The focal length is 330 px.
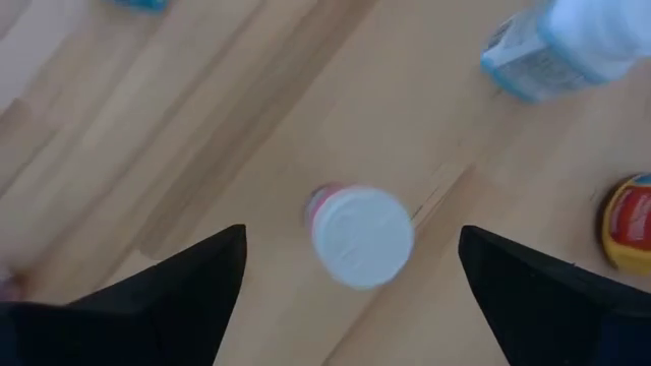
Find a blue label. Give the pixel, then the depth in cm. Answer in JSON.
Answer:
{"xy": [570, 42], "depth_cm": 15.0}

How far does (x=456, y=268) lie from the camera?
21.5 centimetres

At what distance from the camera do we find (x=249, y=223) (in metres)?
0.194

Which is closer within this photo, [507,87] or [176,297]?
[176,297]

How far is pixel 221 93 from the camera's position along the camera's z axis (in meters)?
0.188

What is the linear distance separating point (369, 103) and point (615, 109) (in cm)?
17.6

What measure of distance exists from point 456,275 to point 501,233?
1.65 inches

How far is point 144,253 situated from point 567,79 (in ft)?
0.810

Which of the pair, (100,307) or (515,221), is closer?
(100,307)

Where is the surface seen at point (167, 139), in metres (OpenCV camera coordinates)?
(-0.091, -0.026, 0.185)

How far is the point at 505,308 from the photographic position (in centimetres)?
8.4

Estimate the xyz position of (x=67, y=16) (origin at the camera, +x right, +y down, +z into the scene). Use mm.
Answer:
(-139, -91, 174)

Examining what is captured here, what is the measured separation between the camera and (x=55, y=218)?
0.587 feet

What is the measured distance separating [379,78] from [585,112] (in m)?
0.147

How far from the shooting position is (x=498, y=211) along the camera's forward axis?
21.7 centimetres

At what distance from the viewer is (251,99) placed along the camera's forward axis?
190 millimetres

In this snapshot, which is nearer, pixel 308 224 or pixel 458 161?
pixel 308 224

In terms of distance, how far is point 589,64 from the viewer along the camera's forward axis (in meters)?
0.152
